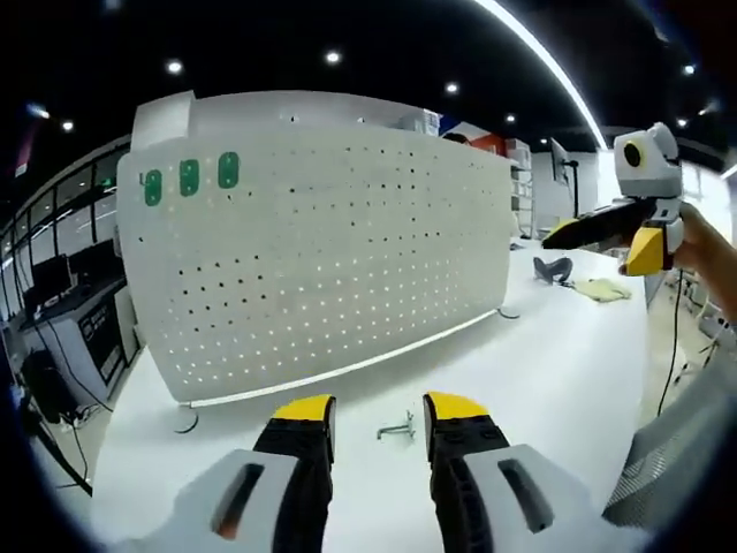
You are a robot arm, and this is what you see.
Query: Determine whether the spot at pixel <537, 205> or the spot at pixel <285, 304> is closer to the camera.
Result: spot at pixel <285, 304>
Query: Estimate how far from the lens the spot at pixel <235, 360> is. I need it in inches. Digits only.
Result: 11
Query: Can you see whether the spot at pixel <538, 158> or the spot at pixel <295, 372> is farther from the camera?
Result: spot at pixel <538, 158>
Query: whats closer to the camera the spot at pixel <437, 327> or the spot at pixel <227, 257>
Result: spot at pixel <227, 257>
